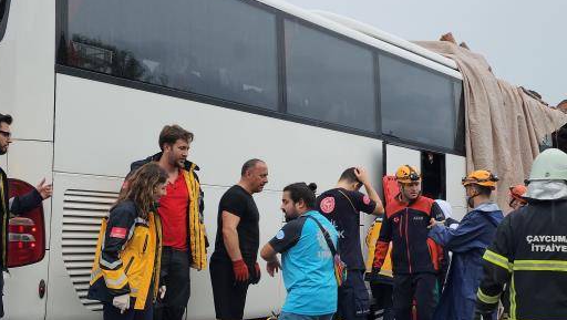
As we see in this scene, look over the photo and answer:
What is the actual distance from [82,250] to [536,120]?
8297 mm

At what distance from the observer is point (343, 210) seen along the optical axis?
6.12 metres

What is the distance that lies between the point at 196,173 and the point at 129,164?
528 mm

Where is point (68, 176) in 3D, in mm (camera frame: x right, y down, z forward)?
(-1545, 126, 5075)

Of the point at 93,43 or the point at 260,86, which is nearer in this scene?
the point at 93,43

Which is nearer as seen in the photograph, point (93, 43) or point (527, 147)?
point (93, 43)

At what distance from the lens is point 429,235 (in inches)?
239

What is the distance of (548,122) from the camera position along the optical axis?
1151 centimetres

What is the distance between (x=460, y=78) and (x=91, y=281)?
6.45 metres

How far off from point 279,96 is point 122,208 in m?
2.72

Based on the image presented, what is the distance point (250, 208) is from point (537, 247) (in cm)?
231

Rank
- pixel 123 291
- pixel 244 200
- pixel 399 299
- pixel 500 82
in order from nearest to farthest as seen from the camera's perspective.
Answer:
pixel 123 291 → pixel 244 200 → pixel 399 299 → pixel 500 82

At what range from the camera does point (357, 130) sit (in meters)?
7.68

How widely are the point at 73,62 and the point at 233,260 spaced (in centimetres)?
188

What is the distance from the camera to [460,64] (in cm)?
980

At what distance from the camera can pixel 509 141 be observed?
10176mm

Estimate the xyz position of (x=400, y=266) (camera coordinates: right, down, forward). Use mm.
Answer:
(1105, 1004, 6313)

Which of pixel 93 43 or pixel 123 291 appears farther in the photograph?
pixel 93 43

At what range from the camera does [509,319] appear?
3.90 metres

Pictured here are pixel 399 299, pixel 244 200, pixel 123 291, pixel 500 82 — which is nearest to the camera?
pixel 123 291

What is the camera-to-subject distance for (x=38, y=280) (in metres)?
4.91

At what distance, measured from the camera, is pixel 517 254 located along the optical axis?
3919 mm

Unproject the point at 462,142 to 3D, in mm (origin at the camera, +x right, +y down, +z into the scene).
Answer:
(2503, -247, 9356)
